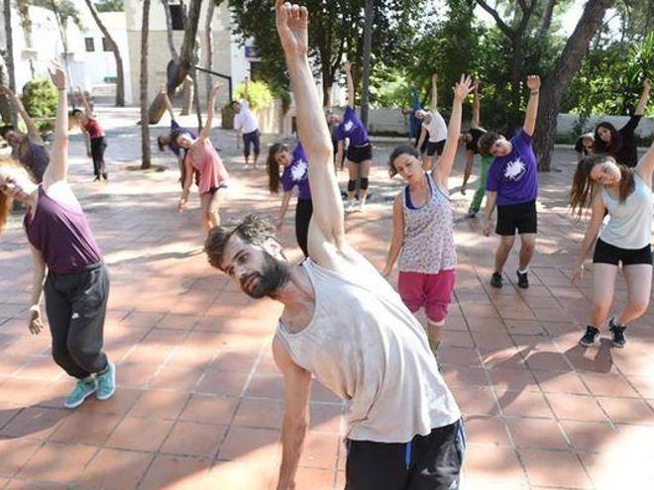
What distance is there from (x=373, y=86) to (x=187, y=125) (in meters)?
7.57

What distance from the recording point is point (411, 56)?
1915 centimetres

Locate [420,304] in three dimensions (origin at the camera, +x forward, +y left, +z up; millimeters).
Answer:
(3814, -627, -400)

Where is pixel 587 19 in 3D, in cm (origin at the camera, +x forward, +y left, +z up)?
(1106, -499, 435)

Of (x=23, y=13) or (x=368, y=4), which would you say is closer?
(x=368, y=4)

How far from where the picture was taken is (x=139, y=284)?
561cm

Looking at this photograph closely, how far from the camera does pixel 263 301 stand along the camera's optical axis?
5.23m

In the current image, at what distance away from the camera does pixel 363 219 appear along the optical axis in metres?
8.25

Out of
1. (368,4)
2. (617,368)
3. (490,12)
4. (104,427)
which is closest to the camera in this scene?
(104,427)

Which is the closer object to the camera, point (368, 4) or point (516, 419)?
point (516, 419)

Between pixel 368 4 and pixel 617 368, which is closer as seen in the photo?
pixel 617 368

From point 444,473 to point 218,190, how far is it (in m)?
5.02

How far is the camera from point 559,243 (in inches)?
287

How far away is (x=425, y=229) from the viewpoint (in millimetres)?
3585

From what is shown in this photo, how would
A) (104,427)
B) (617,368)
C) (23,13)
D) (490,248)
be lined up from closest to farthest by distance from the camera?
(104,427) → (617,368) → (490,248) → (23,13)

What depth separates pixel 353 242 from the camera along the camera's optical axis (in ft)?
23.5

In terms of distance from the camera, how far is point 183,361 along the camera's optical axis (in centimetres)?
407

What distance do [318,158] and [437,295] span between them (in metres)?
2.05

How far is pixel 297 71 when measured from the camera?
6.37 feet

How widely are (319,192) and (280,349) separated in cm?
55

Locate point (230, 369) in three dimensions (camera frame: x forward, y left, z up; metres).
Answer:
(3.97, 0.69, -0.89)

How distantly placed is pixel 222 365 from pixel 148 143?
9.43 metres

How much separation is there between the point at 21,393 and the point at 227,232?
2.78m
